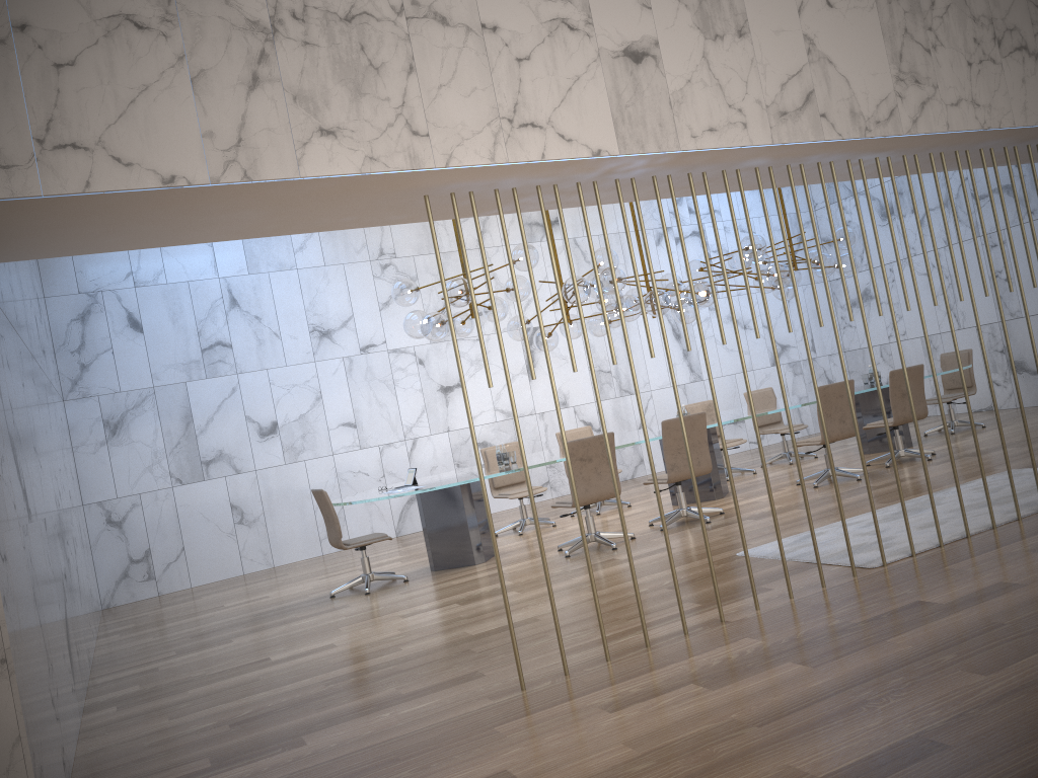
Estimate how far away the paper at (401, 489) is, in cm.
824.1
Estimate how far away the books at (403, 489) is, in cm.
813.5
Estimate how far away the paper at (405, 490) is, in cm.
803.3
